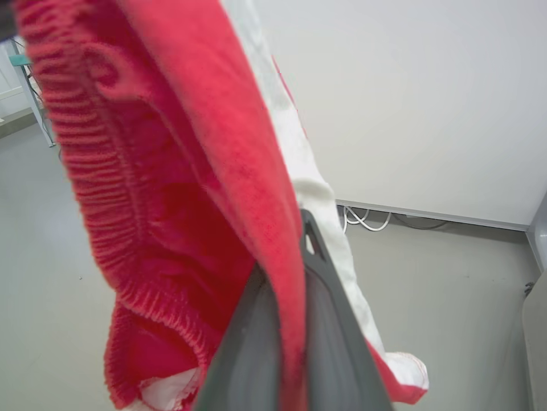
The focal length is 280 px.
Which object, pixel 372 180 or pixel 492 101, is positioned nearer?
pixel 492 101

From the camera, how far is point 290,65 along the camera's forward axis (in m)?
0.619

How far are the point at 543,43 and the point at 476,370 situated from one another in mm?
585

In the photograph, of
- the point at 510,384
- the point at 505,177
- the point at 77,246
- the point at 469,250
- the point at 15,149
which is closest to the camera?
the point at 510,384

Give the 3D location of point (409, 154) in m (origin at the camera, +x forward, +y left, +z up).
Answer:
(0.622, -0.318, 0.120)

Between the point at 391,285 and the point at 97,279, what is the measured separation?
801 mm

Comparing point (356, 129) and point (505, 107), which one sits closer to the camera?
point (505, 107)

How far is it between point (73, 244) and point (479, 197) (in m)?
1.213

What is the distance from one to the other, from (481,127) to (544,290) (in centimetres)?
32.7

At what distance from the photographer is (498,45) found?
0.434 m

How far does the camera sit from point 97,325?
2.291ft

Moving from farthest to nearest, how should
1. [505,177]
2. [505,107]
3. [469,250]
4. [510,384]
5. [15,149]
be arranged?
[15,149] > [469,250] > [505,177] > [505,107] > [510,384]

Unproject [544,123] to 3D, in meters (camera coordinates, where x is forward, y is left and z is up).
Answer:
(0.469, -0.515, 0.156)

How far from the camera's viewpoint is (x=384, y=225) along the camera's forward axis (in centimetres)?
78.5

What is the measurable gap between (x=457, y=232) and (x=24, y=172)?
1991 millimetres

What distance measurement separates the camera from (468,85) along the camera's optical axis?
0.490 meters

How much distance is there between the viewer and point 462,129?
54.0 centimetres

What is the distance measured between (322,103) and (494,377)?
64.4 centimetres

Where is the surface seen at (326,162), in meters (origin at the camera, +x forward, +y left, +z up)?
(0.735, -0.141, 0.115)

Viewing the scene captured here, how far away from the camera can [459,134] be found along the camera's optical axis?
1.803ft

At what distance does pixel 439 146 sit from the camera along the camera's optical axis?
1.908 ft

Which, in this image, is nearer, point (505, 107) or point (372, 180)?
point (505, 107)

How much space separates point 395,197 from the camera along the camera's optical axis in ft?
2.321
